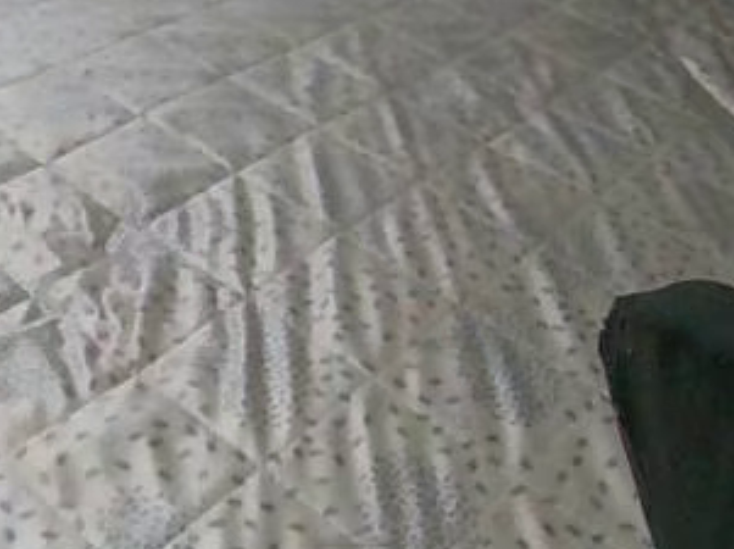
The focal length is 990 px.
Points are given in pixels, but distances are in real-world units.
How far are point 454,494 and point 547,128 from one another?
1.261ft

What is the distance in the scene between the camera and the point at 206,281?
2.005 feet

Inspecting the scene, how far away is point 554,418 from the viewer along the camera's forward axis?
23.20 inches

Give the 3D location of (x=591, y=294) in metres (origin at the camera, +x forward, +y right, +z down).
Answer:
(0.680, 0.143, 0.013)

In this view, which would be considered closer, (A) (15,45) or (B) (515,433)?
(B) (515,433)

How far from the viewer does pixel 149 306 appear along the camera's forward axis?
23.01 inches

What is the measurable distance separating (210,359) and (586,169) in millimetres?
365

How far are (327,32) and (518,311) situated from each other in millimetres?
345

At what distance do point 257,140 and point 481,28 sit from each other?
11.78 inches

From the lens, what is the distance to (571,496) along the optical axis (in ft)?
1.803

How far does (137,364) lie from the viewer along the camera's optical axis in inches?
21.60

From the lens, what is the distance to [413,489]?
20.81 inches

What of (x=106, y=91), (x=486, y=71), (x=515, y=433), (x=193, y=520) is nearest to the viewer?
(x=193, y=520)

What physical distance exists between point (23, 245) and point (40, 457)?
0.166 m

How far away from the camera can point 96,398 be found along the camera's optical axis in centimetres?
52.4

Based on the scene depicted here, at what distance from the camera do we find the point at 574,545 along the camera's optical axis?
527 mm

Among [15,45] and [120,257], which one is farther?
[15,45]

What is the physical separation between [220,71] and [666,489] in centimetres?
73.0

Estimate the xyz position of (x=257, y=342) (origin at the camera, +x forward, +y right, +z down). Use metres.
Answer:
(0.581, -0.065, 0.040)

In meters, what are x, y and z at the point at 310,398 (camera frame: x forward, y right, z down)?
(0.558, -0.032, 0.070)

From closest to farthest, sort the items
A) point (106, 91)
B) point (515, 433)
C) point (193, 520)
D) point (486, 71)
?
point (193, 520) < point (515, 433) < point (106, 91) < point (486, 71)

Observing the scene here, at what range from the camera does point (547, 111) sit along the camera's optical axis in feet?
2.769

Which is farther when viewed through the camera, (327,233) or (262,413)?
(327,233)
